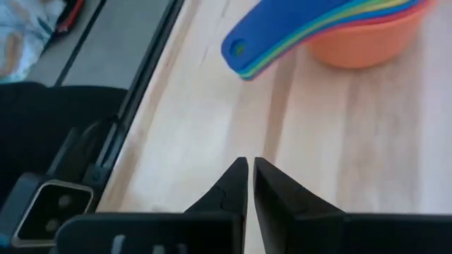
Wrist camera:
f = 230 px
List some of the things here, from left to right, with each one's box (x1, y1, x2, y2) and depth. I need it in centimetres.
- white patterned cloth: [0, 0, 65, 84]; 137.5 cm
- red and black object: [54, 0, 85, 36]; 152.8 cm
- colorful measuring cup: [222, 0, 418, 79]; 12.3 cm
- colorful measuring cup: [307, 0, 435, 68]; 14.2 cm

